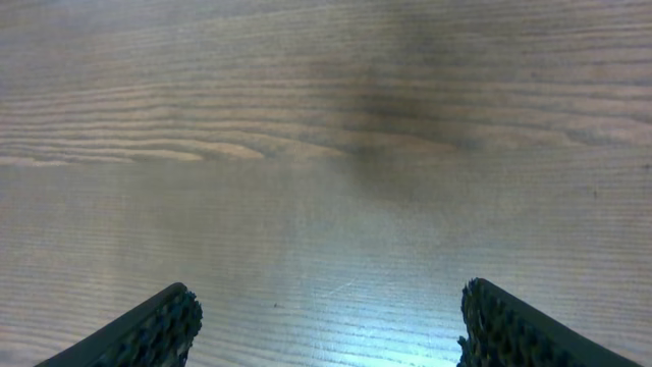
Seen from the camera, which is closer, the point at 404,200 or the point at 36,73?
the point at 404,200

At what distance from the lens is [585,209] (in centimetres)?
23.5

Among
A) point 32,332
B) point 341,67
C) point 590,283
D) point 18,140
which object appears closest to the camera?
point 590,283

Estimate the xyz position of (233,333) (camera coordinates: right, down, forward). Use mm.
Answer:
(-79, 126, 276)

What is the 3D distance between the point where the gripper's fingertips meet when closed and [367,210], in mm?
175

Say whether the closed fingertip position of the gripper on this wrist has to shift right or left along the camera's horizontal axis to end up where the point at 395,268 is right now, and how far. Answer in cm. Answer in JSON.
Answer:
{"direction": "right", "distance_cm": 5.3}

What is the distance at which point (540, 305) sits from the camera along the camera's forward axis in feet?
0.76

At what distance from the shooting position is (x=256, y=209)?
0.29m

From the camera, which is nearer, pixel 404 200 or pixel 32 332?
pixel 404 200

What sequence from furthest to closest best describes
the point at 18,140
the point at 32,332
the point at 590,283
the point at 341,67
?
the point at 18,140
the point at 32,332
the point at 341,67
the point at 590,283

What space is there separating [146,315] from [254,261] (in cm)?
21.4

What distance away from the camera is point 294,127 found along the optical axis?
29.0 centimetres

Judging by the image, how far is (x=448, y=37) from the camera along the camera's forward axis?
0.895 ft

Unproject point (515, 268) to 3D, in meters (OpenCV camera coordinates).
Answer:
(0.136, 0.062, 0.239)

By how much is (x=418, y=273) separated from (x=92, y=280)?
30.0 cm

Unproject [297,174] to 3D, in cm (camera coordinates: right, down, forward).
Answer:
(-2.6, -0.8, 28.3)

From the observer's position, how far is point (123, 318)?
70 millimetres

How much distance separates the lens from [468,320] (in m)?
0.10

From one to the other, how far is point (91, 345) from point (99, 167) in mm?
328

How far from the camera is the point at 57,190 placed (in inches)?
13.15

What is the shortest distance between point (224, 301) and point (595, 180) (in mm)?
303

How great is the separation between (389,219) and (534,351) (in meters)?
0.20

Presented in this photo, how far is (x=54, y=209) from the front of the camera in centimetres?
33.2

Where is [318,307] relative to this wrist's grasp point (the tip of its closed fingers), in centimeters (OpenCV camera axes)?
(-0.7, 6.5, 17.0)

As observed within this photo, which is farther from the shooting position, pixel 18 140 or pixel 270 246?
pixel 18 140

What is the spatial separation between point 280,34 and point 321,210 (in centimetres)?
16.8

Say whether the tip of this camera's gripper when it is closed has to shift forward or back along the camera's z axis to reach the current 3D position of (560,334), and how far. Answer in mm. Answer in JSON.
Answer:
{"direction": "back", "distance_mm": 33}
